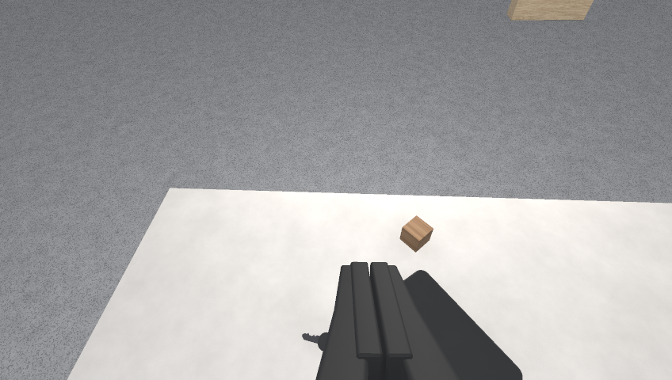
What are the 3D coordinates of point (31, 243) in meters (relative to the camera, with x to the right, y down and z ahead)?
(-1.338, 0.235, 1.410)

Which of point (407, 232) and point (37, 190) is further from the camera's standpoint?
point (37, 190)

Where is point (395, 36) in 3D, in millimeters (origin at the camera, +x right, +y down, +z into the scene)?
(489, -1277, 2660)

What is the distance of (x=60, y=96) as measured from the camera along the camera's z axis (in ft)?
7.197

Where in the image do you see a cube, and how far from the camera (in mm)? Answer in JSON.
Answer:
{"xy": [416, 233], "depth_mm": 434}

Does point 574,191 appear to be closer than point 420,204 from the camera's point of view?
No

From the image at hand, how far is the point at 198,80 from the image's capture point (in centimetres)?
228.1

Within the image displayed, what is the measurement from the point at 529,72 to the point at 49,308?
9.577ft

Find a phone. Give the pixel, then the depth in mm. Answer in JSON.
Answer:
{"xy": [459, 333], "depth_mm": 369}

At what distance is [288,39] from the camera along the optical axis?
267.6 centimetres

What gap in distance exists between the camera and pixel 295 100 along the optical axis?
6.838 ft

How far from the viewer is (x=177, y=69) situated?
7.855ft

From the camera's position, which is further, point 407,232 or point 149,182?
point 149,182

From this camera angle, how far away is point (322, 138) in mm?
1821

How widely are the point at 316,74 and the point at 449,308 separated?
2.156 m

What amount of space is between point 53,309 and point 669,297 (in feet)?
5.639

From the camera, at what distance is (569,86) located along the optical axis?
2.099 m

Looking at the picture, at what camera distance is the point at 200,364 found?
36.3 centimetres

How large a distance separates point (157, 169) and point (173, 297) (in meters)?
1.497

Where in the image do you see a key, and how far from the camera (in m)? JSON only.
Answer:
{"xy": [316, 339], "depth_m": 0.375}
